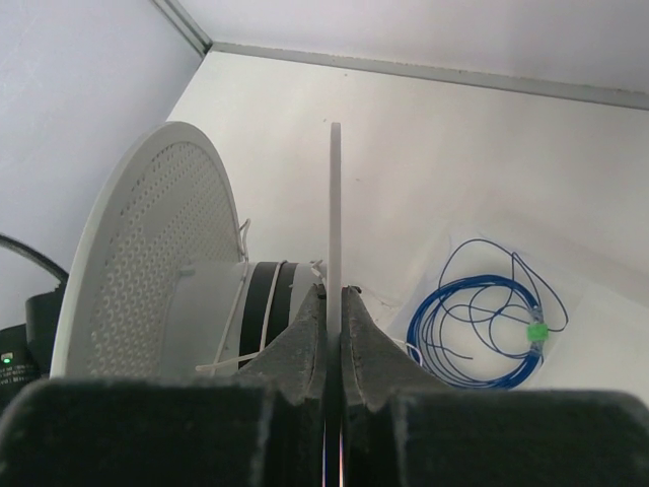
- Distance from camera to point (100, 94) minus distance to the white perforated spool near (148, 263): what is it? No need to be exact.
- 652mm
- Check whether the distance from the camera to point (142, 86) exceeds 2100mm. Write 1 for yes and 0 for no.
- 0
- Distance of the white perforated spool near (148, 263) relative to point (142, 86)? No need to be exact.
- 827mm
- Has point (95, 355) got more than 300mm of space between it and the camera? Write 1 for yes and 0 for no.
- 0
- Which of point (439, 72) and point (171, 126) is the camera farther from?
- point (439, 72)
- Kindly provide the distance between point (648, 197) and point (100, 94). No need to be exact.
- 851mm
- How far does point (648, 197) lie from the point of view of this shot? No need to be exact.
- 444mm
